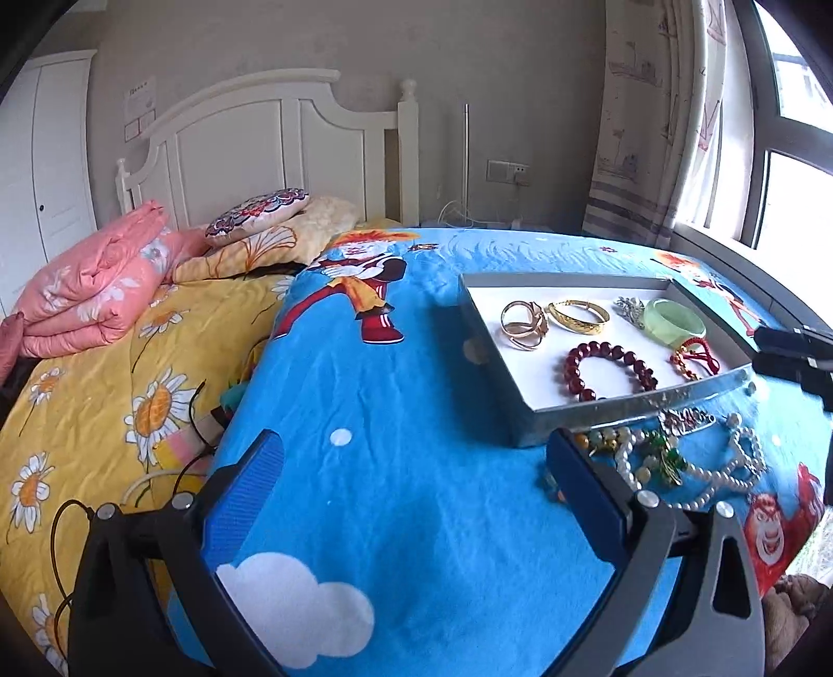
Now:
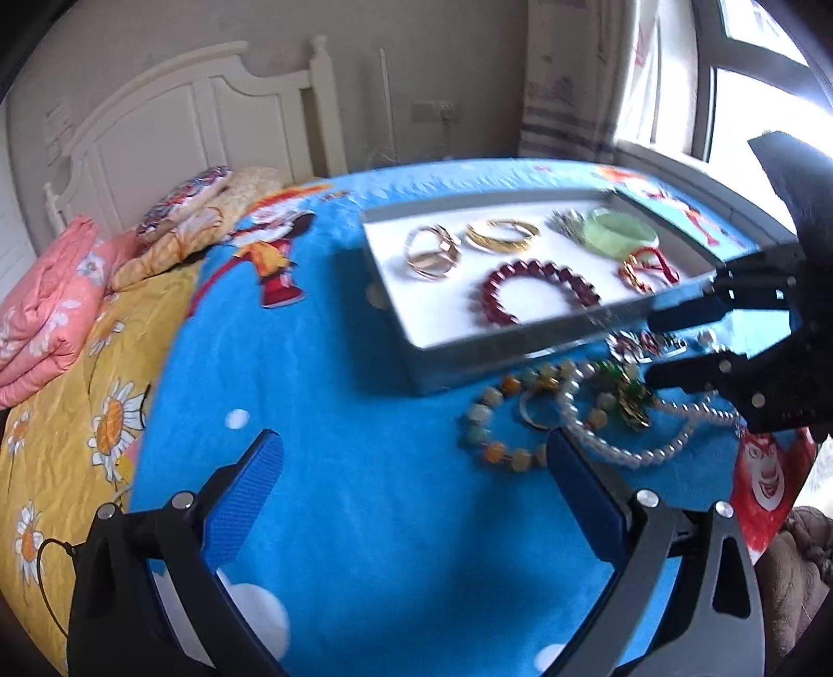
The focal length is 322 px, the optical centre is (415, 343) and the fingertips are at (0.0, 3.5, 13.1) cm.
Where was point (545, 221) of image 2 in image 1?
[612, 305]
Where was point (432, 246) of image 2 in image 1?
[525, 319]
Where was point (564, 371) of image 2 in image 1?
[622, 436]
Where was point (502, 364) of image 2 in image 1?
[580, 430]
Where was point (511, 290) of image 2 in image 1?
[587, 367]
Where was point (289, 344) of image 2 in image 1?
[391, 379]
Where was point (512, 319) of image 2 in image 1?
[590, 393]
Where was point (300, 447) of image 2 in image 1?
[404, 470]
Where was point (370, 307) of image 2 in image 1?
[466, 361]
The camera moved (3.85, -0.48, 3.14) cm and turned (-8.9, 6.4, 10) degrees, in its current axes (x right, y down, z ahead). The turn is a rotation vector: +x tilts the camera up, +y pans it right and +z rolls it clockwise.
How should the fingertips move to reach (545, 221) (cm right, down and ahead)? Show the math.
In image 1: (612, 305)
Lens distortion: too large to triangulate
Depth ≈ 27.9 cm
Right of the camera ≈ 12.7 cm
Down from the camera ≈ -11.9 cm
From the fingertips = (right, down, depth) − fingertips = (12.7, -11.9, 27.9) − (0.0, 3.5, 13.1) = (12.7, -15.4, 14.8) cm
If I closed now, would that point be between the fingertips? no
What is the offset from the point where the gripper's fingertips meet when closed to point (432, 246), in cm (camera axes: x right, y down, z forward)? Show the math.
In image 1: (525, 319)
Lens distortion: too large to triangulate
Depth ≈ 23.7 cm
Right of the camera ≈ 1.3 cm
Down from the camera ≈ -7.3 cm
From the fingertips = (right, down, depth) − fingertips = (1.3, -7.3, 23.7) − (0.0, 3.5, 13.1) = (1.3, -10.8, 10.6) cm
If I closed now, would that point be between the fingertips? no
